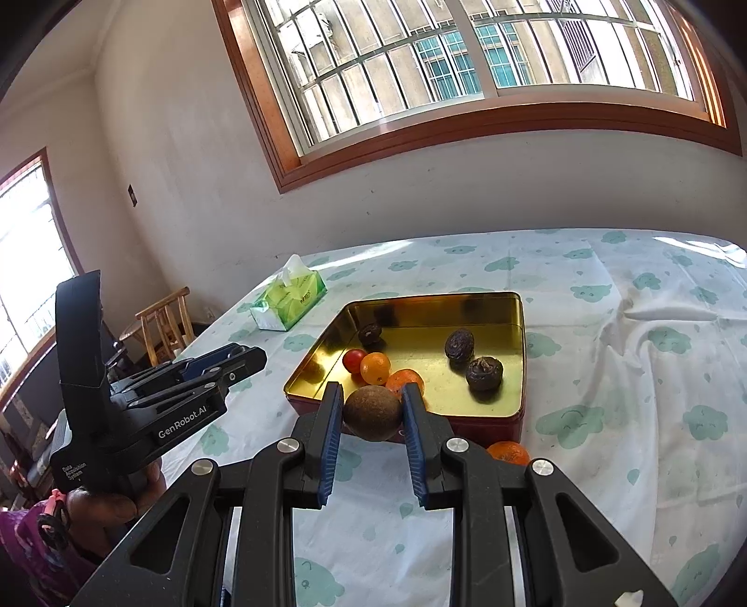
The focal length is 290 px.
For the round brown fruit at (372, 412), the width is 2 cm.
The object referred to as the green tissue pack is roughly 15 cm long.
Measured from the camera, the farther of the green tissue pack and the round brown fruit at (372, 412) is the green tissue pack.
The segment joining the green tissue pack at (292, 293) and the cloud-print cloth at (600, 355) has a length of 49 cm.
The estimated distance from the round brown fruit at (372, 412) to the red fruit at (351, 361) is 24 cm.
